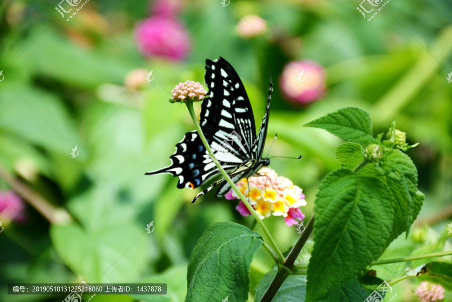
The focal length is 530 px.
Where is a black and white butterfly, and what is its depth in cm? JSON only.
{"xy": [221, 135], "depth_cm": 24.4}
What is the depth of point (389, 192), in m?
0.16
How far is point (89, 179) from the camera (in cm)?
35.2
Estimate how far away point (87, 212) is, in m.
0.34
